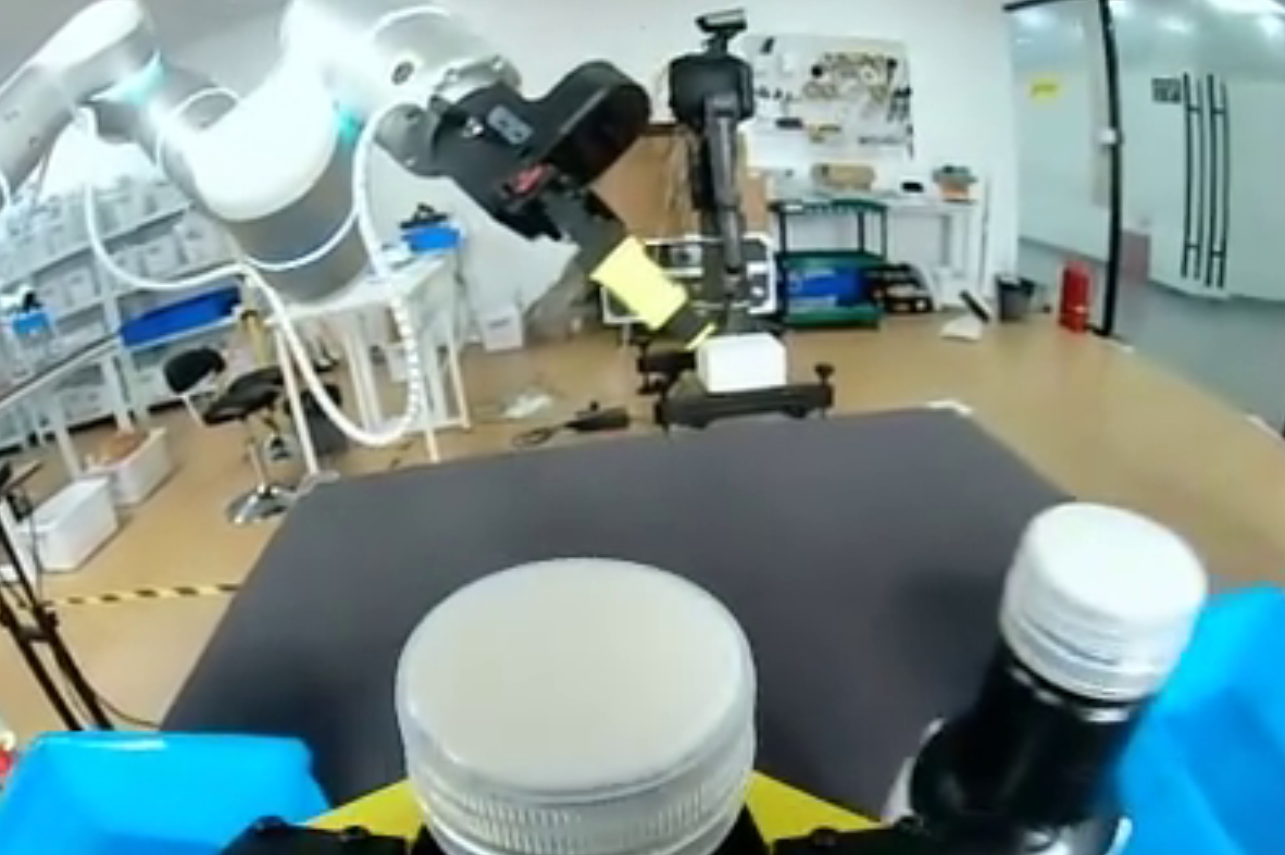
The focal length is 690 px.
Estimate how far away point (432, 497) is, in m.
0.588
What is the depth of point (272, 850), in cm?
8.0
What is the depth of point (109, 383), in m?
2.679
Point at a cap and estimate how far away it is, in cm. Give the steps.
Location: (575, 693)
Opposite edges: (402, 730), (751, 730)
Size in the image = 751 - 402 = 349 px
Physical size ~ 4.2 cm
Distance from the camera = focal length * physical size / size in the image = 690 * 4.2 / 349 = 8.3 cm
